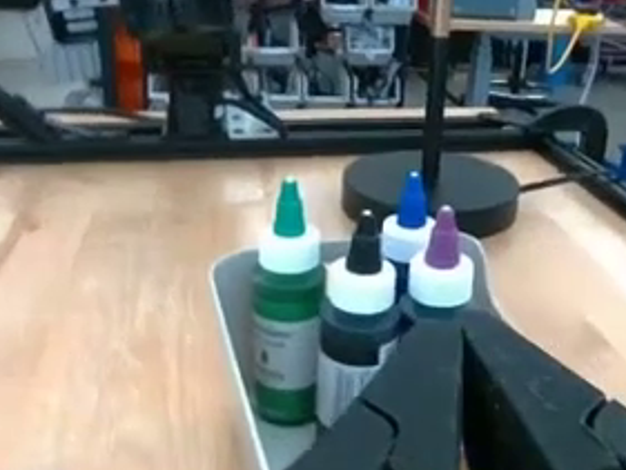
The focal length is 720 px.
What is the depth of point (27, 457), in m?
0.326
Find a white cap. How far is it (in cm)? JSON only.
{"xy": [362, 295], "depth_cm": 30.5}
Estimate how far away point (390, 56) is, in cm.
218.7
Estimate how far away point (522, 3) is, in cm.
219.6
